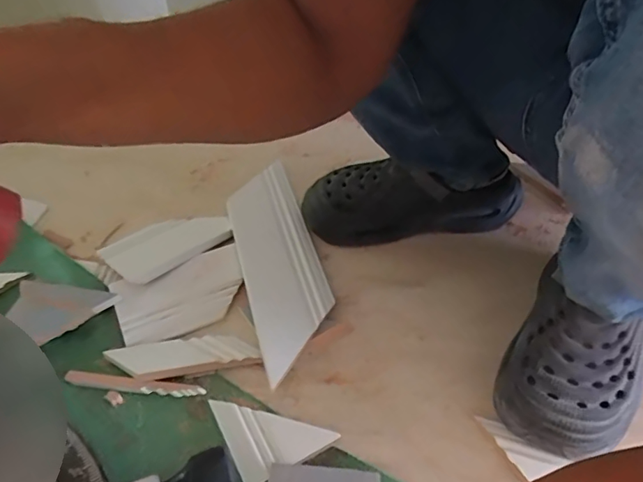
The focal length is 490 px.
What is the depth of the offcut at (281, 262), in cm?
61.0
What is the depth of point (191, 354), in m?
0.527
